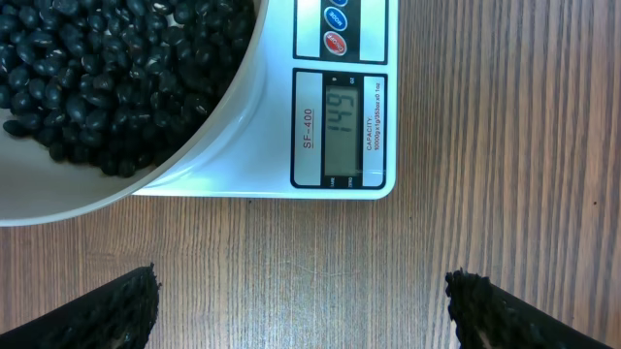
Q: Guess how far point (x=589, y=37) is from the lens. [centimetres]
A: 20.1 centimeters
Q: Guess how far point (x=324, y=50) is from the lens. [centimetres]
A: 18.0 centimeters
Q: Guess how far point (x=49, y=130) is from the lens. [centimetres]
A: 14.8 centimeters
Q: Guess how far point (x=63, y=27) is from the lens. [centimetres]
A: 14.8 centimeters
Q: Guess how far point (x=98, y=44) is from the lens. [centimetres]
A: 14.7 centimeters
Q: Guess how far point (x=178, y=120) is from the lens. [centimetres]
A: 13.4 centimeters
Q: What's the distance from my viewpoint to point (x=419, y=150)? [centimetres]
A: 20.0 centimeters
